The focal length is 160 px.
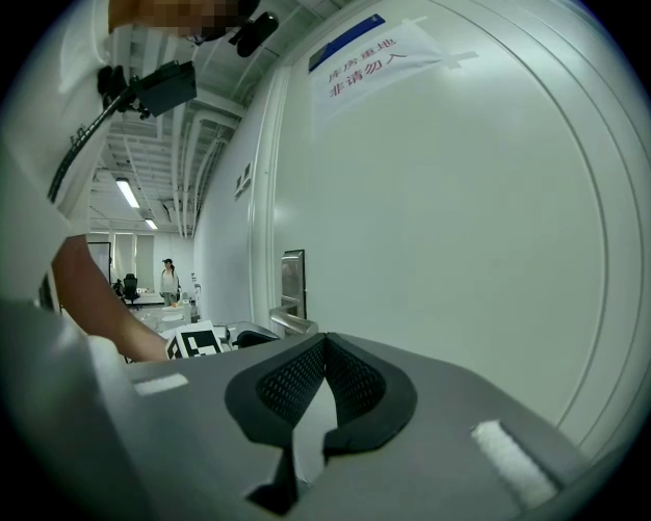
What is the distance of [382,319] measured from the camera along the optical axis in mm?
195

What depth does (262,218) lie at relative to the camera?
0.413 meters

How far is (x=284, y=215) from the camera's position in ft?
1.168

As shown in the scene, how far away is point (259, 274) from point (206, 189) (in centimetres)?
231.1

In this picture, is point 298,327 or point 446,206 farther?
point 298,327

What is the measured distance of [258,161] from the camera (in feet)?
1.419

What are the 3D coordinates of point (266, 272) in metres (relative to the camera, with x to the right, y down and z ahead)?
(-0.157, 0.034, 0.403)

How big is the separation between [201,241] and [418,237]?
98.12 inches

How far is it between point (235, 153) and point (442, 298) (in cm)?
117.3

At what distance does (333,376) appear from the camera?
0.301ft

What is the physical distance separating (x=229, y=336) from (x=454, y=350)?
1.037 feet

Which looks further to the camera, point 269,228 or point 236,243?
point 236,243

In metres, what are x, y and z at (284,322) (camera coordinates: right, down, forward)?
(-0.070, 0.107, 0.255)

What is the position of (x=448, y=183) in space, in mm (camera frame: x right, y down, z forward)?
(135, -84, 135)

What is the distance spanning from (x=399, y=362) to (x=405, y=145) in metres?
0.234

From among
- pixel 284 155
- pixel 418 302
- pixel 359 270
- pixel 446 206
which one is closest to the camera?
pixel 446 206

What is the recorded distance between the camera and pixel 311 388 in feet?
0.276

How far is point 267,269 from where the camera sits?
1.317 ft

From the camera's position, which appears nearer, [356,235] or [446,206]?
[446,206]

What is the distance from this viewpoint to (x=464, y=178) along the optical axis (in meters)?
0.122

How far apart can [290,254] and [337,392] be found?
10.84 inches

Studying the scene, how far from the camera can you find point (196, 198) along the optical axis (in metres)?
1.847

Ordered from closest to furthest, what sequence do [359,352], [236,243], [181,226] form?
[359,352] < [236,243] < [181,226]
